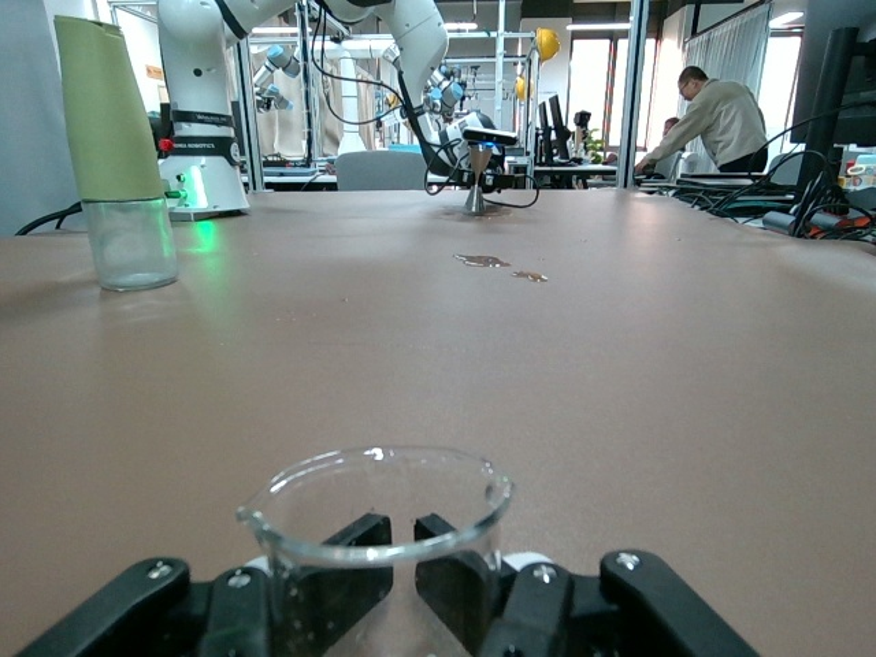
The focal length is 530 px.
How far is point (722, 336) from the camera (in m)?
0.38
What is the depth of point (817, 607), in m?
0.15
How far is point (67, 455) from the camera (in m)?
0.23
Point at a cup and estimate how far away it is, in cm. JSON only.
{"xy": [348, 537], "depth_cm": 13.0}
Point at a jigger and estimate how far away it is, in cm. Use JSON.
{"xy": [479, 153], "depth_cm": 103.5}
